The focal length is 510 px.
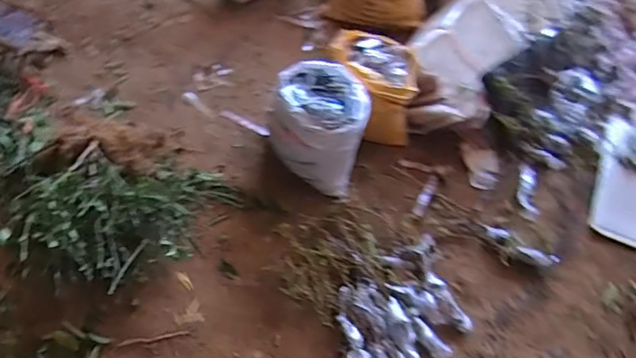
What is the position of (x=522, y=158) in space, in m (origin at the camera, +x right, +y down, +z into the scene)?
(0.617, -0.055, 1.701)

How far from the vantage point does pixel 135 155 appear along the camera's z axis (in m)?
1.44

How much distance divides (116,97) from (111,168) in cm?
54.1

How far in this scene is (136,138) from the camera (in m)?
1.45

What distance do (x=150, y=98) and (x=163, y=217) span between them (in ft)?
1.93

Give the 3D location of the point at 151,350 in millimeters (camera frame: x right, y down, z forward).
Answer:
(-449, 463, 1274)

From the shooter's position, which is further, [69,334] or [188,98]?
[188,98]

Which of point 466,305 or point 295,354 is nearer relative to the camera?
point 295,354

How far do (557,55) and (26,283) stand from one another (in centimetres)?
189.1

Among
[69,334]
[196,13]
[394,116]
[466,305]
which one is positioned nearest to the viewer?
[69,334]

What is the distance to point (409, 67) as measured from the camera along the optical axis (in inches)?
63.47

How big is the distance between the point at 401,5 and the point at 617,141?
85.3 centimetres

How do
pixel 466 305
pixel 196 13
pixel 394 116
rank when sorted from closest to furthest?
pixel 466 305 → pixel 394 116 → pixel 196 13

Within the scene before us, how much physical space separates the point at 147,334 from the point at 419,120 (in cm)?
106.4

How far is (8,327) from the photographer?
1251 mm

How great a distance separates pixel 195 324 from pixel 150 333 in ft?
0.41

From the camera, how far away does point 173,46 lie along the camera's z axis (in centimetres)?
190.5

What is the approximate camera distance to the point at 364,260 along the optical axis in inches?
56.57

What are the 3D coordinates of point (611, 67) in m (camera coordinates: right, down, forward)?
(0.961, -0.359, 1.923)

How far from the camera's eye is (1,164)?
1.46m

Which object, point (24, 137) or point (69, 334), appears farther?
point (24, 137)

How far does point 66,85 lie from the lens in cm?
181.1

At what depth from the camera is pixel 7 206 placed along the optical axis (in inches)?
56.36
